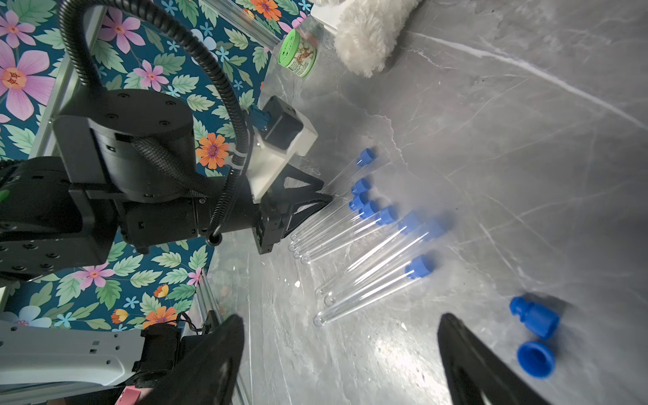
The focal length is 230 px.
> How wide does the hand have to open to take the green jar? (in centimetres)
6.9 centimetres.
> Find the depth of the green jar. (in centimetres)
43.6 centimetres.
